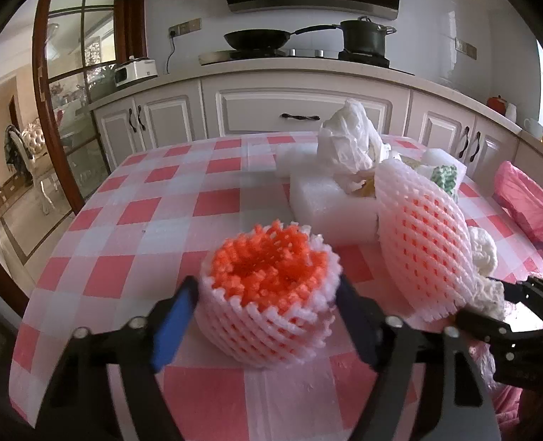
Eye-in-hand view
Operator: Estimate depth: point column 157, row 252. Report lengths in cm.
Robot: 20.0
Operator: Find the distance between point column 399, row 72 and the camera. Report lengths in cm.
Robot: 46.4
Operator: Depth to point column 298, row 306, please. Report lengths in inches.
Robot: 3.5
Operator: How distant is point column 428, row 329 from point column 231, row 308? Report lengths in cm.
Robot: 15.6
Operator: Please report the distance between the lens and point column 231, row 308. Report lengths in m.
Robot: 0.090
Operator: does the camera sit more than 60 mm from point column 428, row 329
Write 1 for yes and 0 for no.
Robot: 1
